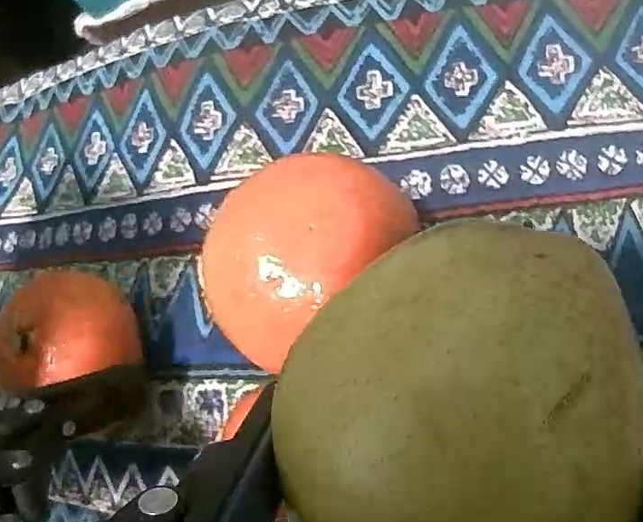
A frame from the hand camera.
Depth to the point at <448, 295>, please. (Unit: millimetres) Leave out the unit.
83

Depth to the point at <233, 149>, please. (Unit: millimetres) Leave out the unit.
228

Depth to the point at <610, 478>, please. (Unit: millimetres) Leave out the unit.
75

Depth to the point at <283, 94>, please. (Unit: millimetres) Leave out the unit.
222

